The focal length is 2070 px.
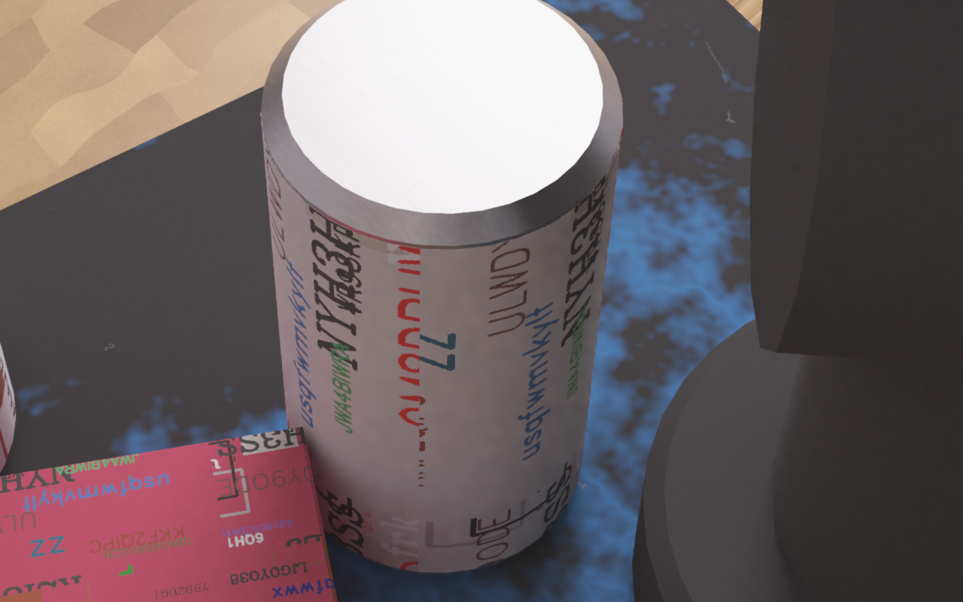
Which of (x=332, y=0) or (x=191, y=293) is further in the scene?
(x=332, y=0)

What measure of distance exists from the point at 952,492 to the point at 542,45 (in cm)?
10.9

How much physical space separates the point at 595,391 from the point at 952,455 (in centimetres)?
14.3

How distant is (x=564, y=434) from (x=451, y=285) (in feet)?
0.238

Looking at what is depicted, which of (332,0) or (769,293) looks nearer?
(769,293)

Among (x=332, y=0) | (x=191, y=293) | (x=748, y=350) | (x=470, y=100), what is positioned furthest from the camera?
(x=332, y=0)

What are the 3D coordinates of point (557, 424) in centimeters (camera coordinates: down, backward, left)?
(2.5, -42.1, -1.6)

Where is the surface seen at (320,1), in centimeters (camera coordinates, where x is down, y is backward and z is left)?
(-8.1, -55.9, 4.4)

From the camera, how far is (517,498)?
43.2cm

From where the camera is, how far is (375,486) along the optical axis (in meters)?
0.424

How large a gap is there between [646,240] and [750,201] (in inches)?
5.79

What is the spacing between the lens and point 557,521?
0.461 metres

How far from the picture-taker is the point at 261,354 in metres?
0.487

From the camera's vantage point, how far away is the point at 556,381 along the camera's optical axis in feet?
1.333

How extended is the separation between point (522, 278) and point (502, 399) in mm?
37

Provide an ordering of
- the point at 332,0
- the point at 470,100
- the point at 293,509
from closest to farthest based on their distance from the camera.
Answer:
the point at 470,100 < the point at 293,509 < the point at 332,0

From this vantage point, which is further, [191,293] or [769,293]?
[191,293]

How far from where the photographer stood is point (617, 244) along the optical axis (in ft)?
1.673

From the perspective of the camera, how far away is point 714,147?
20.87 inches

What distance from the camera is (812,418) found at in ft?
1.260

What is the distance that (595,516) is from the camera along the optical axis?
0.463 m

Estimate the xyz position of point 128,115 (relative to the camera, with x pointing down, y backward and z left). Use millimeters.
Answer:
(-48, -532, 91)

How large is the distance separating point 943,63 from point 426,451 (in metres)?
0.163
